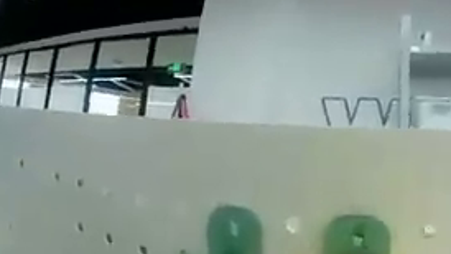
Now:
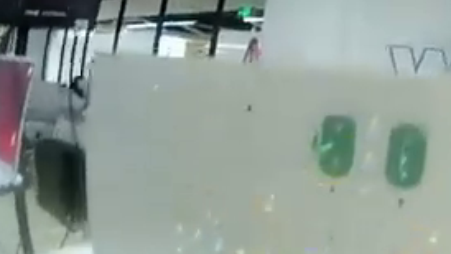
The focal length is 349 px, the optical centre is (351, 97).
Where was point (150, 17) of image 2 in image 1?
[81, 71]
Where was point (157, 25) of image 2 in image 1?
[87, 81]
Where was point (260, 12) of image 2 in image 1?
[189, 67]
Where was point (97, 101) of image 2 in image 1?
out of view
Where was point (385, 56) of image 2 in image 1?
[319, 109]
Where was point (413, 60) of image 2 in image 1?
[348, 111]
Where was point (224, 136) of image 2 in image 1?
[79, 231]
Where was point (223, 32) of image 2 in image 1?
[152, 89]
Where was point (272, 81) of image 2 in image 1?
[130, 149]
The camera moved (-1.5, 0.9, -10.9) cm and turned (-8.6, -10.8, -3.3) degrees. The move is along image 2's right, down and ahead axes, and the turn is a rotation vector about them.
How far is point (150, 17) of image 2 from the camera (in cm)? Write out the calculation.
Same point in image 1: (81, 71)
Lens distortion: too large to triangulate
Depth by eye ≈ 435.0 cm
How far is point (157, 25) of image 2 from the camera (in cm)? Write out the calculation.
Same point in image 1: (87, 81)
Lens distortion: too large to triangulate
Depth by eye ≈ 429.9 cm
